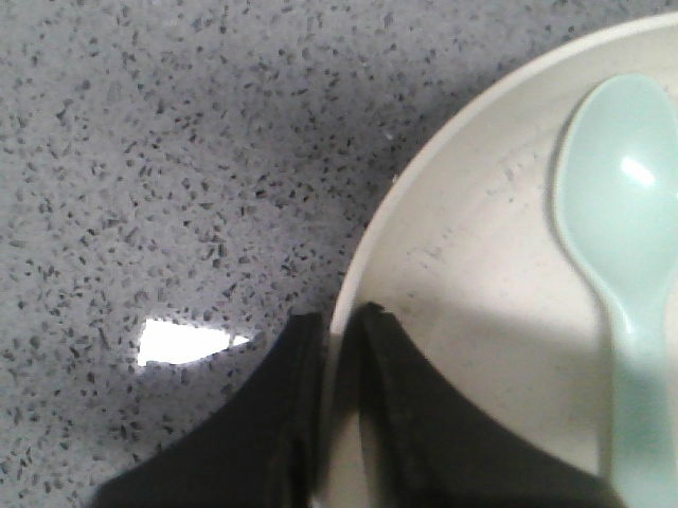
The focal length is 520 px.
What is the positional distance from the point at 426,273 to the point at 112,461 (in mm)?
94

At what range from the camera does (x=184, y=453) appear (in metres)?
0.066

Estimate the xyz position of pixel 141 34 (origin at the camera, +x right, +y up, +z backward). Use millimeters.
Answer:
(-53, 53, -141)

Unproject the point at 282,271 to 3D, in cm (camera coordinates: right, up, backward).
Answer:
(-1.5, -1.1, -13.7)

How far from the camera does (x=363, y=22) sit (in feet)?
0.462

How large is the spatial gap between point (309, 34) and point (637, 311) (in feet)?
0.367

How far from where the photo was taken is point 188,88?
14.0 cm

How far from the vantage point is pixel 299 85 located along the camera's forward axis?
0.459ft

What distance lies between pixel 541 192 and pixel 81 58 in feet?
0.419

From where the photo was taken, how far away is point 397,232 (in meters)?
0.129

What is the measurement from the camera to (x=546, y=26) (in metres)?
0.141

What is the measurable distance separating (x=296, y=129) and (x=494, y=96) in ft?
0.167

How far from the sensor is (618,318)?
13.5 cm

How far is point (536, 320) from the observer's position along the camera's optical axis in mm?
136

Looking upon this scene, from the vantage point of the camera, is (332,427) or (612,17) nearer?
(332,427)

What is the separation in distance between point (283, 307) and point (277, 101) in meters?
0.055

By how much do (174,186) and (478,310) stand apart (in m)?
0.087

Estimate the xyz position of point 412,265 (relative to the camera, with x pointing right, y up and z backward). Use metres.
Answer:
(0.019, -0.009, -0.133)

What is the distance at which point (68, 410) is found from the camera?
0.444 feet
